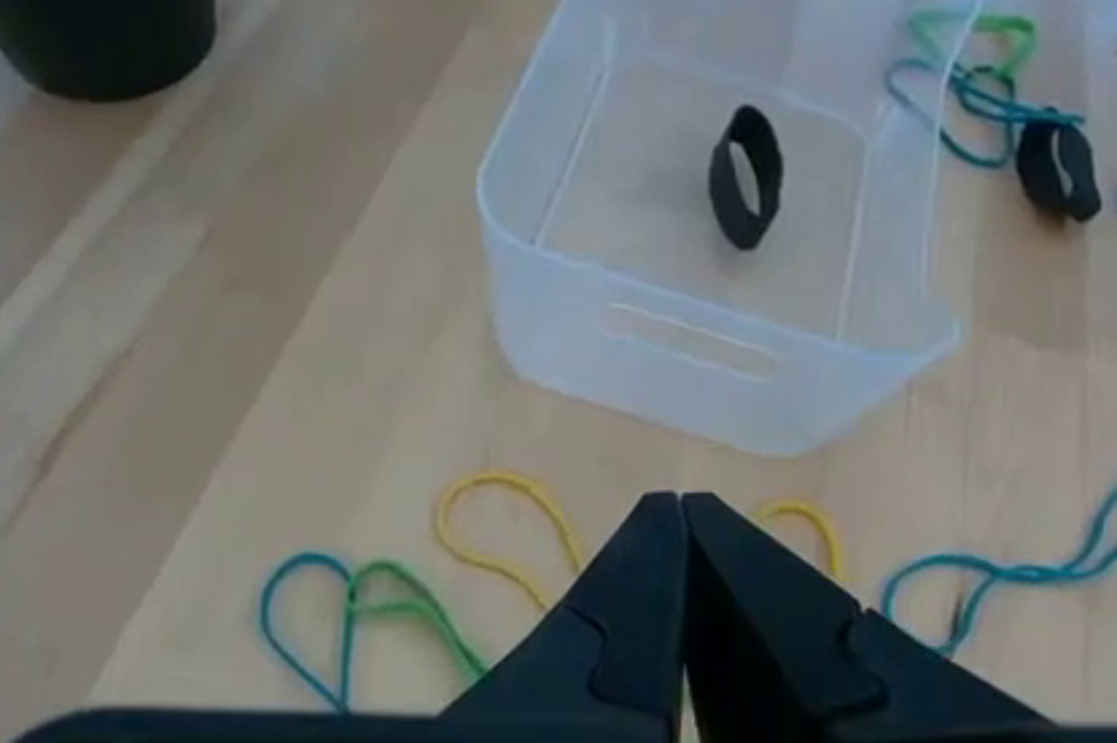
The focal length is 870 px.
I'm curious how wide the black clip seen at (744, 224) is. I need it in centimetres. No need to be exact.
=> 3cm
